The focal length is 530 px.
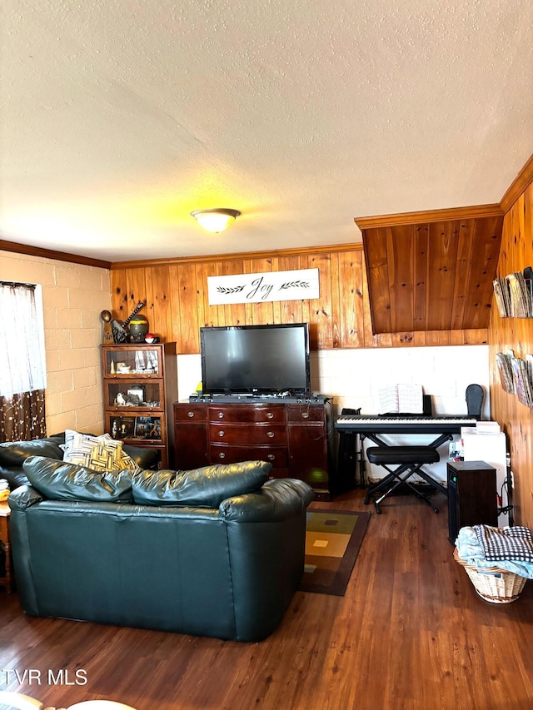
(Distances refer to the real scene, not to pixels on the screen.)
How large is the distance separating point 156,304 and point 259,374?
4.81ft

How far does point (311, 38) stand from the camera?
4.97 ft

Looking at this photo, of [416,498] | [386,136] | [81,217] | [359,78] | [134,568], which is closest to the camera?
[359,78]

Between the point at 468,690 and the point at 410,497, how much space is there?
2.69 m

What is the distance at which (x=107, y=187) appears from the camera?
2.96 metres

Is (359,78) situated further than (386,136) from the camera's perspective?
No

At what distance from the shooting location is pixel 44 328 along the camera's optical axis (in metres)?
4.89

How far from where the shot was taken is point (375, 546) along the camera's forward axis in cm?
386

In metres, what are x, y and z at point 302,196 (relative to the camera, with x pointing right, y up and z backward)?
(0.23, 1.00, -3.34)

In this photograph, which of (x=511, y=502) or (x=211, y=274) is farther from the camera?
(x=211, y=274)

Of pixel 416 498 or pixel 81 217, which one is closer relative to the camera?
pixel 81 217

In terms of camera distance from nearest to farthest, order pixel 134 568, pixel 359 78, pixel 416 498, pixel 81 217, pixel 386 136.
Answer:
pixel 359 78
pixel 386 136
pixel 134 568
pixel 81 217
pixel 416 498

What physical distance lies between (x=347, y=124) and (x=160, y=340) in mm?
4041

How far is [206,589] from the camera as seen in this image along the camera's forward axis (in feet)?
8.75

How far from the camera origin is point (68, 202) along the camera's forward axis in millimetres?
3258

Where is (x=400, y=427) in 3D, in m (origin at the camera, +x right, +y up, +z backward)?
(1.20, -0.65, -4.75)

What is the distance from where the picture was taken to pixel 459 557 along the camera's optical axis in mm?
3080

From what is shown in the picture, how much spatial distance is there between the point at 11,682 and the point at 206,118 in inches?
103

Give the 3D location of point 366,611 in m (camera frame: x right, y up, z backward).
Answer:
(0.56, -1.43, -2.96)

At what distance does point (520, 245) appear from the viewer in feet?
11.0

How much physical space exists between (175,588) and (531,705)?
166 cm

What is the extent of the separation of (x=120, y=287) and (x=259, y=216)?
2.63 meters

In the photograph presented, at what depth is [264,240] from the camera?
486 cm
